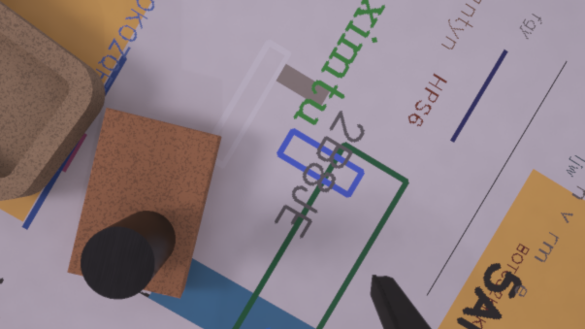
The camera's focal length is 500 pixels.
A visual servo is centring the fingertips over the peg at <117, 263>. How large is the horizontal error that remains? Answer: 1.9cm
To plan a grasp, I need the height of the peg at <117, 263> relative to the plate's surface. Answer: 4.2cm
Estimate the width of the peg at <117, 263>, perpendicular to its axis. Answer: 2.2cm
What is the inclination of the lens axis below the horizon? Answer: 85°
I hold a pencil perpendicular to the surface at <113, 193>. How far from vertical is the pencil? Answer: 0°
